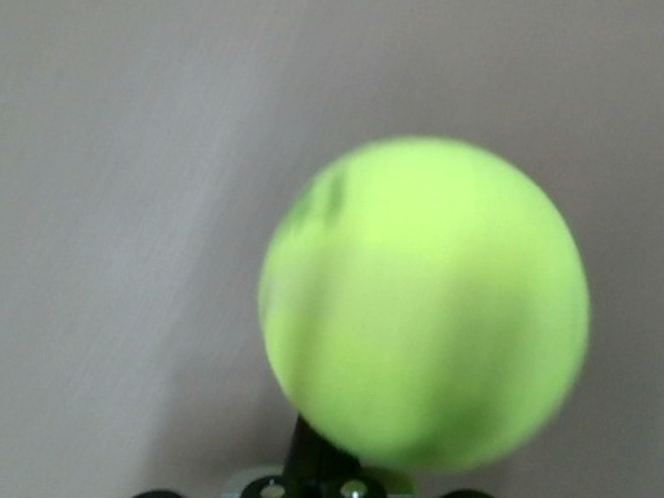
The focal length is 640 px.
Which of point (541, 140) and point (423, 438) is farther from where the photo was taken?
point (541, 140)

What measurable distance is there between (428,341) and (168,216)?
0.252ft

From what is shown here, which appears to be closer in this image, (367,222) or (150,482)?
(367,222)

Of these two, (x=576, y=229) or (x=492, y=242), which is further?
(x=576, y=229)

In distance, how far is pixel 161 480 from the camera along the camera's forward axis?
16.4 centimetres

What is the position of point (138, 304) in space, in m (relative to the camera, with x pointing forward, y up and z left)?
(0.162, -0.014, 0.048)

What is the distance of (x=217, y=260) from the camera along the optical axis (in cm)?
16.2

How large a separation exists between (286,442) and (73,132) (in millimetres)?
94

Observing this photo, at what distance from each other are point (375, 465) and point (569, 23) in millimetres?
118

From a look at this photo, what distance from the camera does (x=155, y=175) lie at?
16.1 centimetres

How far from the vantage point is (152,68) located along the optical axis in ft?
0.522

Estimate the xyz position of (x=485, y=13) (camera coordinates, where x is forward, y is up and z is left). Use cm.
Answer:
(15.8, 6.1, -4.0)

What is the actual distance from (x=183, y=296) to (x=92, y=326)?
2.3 centimetres

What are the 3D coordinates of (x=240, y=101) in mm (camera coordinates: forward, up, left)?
(160, 37, 23)

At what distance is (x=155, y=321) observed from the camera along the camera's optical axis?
0.163 meters

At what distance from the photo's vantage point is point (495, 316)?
11.7 cm

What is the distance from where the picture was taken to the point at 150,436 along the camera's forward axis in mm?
164

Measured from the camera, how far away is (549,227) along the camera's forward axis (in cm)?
12.3

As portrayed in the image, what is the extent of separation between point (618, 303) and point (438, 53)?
80mm

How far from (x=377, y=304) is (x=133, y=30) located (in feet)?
0.316

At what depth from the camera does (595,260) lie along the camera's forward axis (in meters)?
0.162
